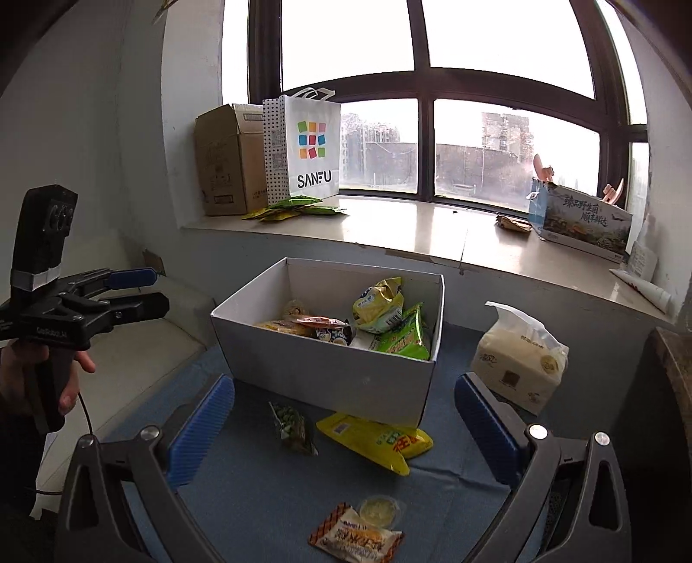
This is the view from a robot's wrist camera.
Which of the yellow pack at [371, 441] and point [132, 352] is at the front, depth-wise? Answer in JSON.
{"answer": "yellow pack at [371, 441]"}
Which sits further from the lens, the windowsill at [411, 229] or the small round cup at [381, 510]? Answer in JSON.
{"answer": "windowsill"}
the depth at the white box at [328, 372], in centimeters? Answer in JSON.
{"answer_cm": 29.3}
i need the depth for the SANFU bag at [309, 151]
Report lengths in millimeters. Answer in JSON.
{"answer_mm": 836}
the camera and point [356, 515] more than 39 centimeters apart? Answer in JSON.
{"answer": false}
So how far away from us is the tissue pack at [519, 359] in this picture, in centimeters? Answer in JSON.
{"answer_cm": 28.7}
